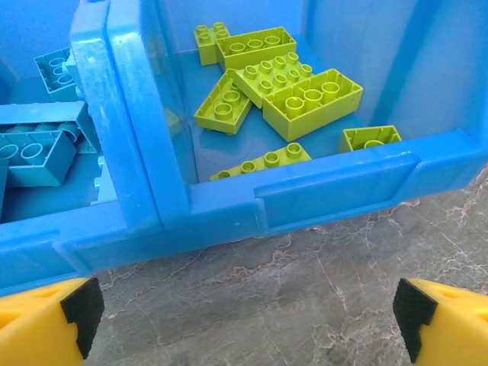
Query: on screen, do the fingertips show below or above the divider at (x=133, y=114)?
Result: Below.
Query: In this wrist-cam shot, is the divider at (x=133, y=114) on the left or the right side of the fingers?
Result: left
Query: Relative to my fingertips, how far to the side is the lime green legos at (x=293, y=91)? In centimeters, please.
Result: right: 3.3
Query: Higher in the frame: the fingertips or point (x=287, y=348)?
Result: The fingertips.
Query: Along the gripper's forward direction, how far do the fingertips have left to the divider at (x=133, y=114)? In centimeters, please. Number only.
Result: 3.1
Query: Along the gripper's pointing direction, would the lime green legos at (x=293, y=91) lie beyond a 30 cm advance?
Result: No.
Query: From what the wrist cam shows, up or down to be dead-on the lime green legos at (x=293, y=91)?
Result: up
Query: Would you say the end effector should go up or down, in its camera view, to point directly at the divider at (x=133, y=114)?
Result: up
